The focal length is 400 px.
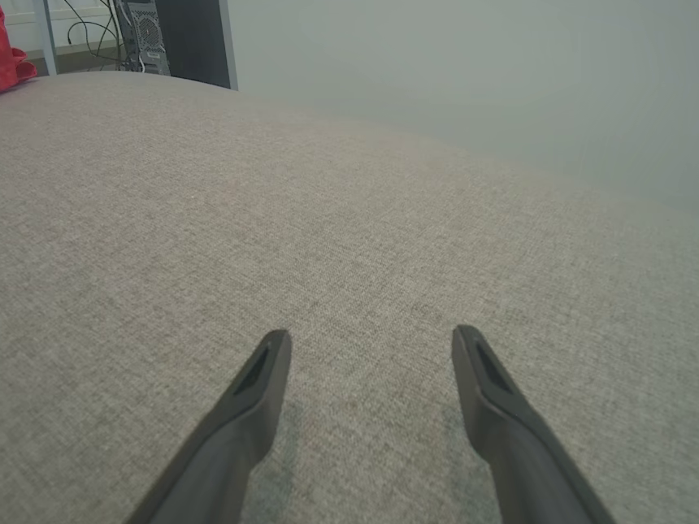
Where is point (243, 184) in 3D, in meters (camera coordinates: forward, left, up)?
(0.229, 0.058, 0.042)

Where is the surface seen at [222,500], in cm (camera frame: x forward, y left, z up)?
(6.3, 2.1, -3.9)

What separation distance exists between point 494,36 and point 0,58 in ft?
1.78

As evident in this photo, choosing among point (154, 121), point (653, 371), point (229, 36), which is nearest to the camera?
point (653, 371)

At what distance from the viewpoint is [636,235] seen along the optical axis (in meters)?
0.21

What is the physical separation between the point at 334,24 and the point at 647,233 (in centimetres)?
61.6

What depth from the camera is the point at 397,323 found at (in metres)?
0.14

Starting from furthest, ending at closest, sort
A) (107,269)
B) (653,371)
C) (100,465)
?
(107,269), (653,371), (100,465)

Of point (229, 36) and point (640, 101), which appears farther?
point (229, 36)

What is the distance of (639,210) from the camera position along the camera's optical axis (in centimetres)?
24.4

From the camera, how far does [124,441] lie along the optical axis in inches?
4.16

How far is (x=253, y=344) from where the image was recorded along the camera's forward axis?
0.433 ft

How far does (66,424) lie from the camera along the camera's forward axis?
11.0 centimetres

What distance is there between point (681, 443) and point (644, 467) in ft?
0.06

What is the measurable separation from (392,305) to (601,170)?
0.51m

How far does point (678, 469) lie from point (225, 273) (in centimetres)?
16.1

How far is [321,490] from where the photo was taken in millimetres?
94

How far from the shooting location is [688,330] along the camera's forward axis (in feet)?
0.47

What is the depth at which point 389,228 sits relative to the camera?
0.641 feet

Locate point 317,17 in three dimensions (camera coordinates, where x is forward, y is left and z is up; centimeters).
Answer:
(69.0, 5.1, 39.2)

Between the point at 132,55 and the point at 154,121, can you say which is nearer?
the point at 154,121

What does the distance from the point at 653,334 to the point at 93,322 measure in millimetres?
202

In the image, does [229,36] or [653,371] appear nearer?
[653,371]
